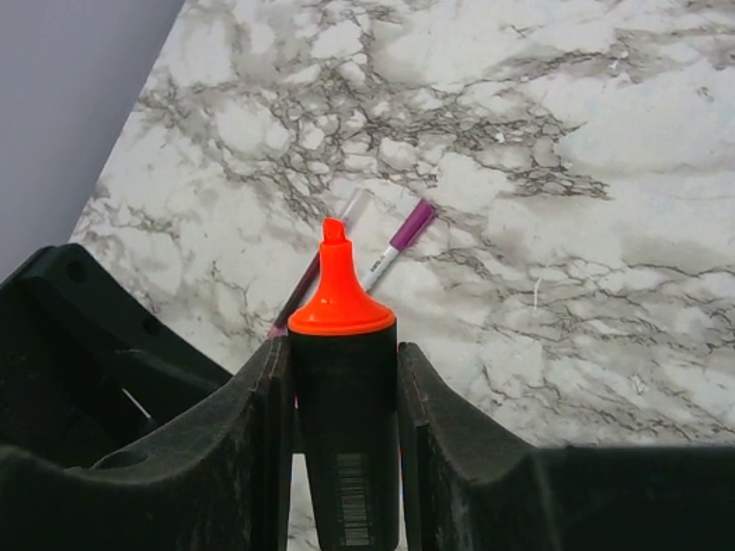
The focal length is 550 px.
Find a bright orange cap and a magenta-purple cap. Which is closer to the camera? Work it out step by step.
Bright orange cap: at (340, 309), depth ~ 13.5 cm
Magenta-purple cap: at (421, 218), depth ~ 40.2 cm
Comparison: 13.5 < 40.2
Closer: bright orange cap
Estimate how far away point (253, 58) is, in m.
0.561
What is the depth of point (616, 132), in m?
0.355
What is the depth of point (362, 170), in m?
0.452
